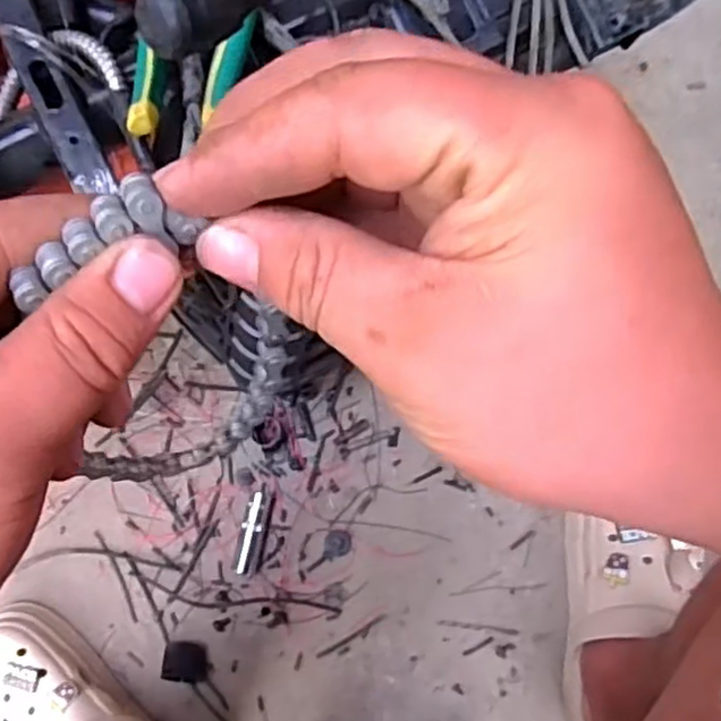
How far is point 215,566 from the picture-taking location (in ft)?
2.382

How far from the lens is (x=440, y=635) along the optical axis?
0.734m

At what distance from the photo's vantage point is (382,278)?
0.168 metres

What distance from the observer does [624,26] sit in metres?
0.487

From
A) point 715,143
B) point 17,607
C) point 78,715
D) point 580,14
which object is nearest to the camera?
point 580,14

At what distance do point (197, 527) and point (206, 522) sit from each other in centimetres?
1.1

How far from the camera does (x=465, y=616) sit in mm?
738

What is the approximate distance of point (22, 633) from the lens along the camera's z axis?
661 millimetres

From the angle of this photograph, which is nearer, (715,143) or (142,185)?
(142,185)

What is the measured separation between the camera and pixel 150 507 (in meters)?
0.735

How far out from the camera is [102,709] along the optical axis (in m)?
0.644

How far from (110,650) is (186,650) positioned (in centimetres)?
8.1

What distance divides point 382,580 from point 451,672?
11.4 cm

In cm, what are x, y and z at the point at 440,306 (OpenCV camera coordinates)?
(1.5, -0.9, 15.9)

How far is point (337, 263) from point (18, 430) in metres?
0.078

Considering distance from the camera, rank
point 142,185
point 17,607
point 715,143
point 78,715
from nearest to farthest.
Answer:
point 142,185
point 78,715
point 17,607
point 715,143

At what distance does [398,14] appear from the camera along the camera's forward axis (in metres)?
0.499

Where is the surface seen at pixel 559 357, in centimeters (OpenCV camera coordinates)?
(3.7, 0.2, 15.5)

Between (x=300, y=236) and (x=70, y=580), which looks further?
(x=70, y=580)

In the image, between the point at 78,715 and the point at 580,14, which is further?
the point at 78,715

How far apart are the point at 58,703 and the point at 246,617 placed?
192mm

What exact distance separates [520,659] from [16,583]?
20.01 inches

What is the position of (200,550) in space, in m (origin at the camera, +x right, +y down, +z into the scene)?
(-0.161, 0.193, 0.729)
